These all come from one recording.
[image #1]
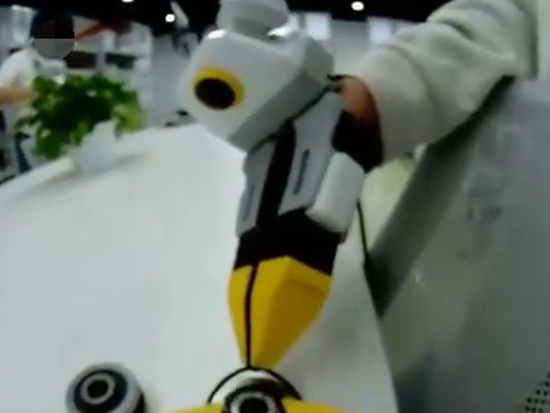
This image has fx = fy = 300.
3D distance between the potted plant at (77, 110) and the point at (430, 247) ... 0.781 m
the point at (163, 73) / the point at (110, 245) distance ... 5.153 m
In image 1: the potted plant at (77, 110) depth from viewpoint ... 0.619 m
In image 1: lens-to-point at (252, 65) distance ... 0.139 m
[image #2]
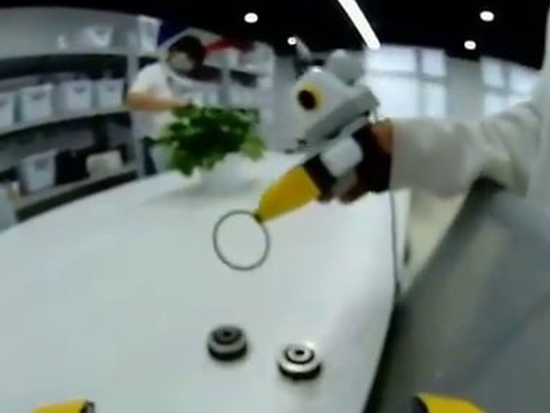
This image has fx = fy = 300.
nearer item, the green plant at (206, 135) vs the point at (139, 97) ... The green plant at (206, 135)
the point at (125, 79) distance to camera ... 2.444 m
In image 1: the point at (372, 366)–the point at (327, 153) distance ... 0.121 m
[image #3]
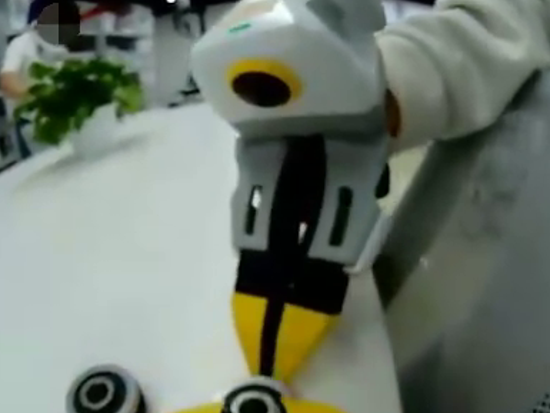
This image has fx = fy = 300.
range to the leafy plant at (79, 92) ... 0.597 m
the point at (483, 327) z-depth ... 0.133 m
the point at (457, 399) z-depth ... 0.121 m
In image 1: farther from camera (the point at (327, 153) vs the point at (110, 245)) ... The point at (110, 245)
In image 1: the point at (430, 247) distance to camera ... 0.206 m
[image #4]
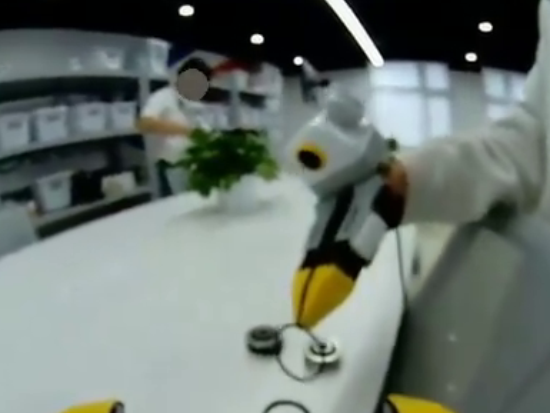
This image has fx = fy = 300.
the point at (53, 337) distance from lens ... 0.337 m
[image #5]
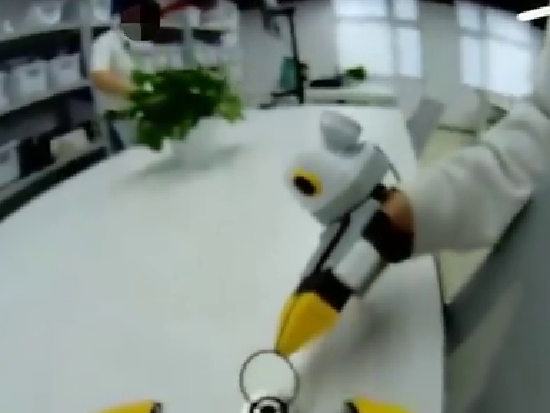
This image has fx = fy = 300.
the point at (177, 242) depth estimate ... 0.459 m
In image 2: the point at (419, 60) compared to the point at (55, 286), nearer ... The point at (55, 286)
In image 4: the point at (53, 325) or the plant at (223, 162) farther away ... The plant at (223, 162)
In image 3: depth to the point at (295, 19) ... 0.089 m
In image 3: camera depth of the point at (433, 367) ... 0.149 m
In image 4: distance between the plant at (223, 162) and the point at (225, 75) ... 3.158 m
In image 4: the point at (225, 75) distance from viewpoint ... 3.679 m
